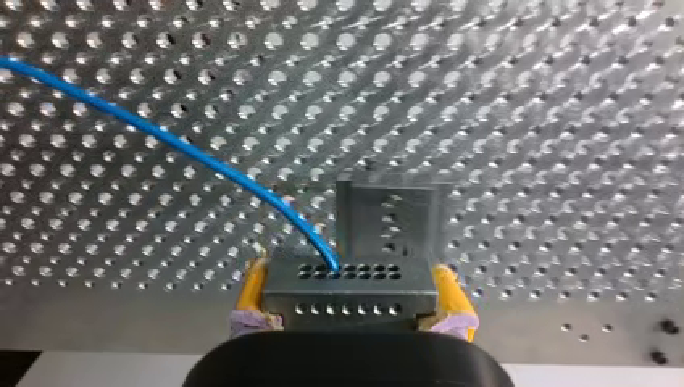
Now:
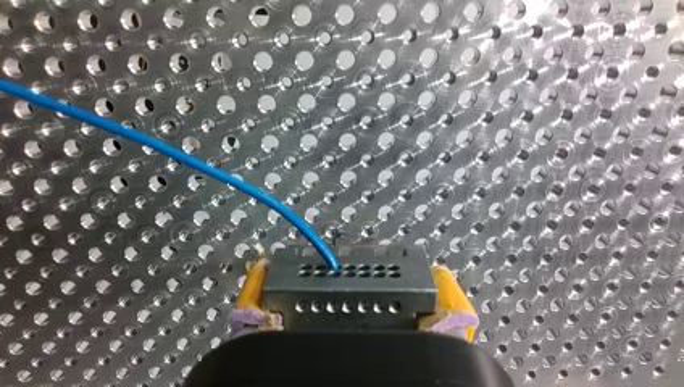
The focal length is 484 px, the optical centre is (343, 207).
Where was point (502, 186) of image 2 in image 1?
[522, 124]
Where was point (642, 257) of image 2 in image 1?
[645, 194]
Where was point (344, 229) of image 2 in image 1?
[376, 158]
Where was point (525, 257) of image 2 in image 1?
[538, 189]
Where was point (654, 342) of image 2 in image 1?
[650, 271]
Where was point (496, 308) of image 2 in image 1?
[508, 234]
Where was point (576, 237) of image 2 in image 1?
[586, 174]
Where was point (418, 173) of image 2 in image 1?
[445, 109]
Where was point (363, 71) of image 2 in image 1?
[401, 13]
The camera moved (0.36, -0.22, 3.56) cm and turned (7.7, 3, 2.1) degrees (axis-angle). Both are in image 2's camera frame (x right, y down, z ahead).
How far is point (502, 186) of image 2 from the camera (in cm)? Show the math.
Same point in image 1: (522, 124)
Lens distortion: small
Corrected for the turn = (522, 124) rotated by (-7.7, -3, -2.1) degrees = (489, 185)
Shift in x = 489 − 502 = -13 px
Pixels from centre = 489 − 343 = 146 px
Depth = (focal length × move right − pixels from centre × move ahead) / shift = (484 × 0.36 − 146 × 3.56) / (-13) = (174.24 − 519.76) / (-13) = -345.52 / (-13) = 26.6 cm
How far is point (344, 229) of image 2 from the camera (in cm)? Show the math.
Same point in image 1: (376, 158)
Lens distortion: small
Corrected for the turn = (376, 158) rotated by (-7.7, -3, -2.1) degrees = (350, 223)
Shift in x = 350 − 344 = 6 px, too small to triangulate
Depth by eye ≈ 26.7 cm
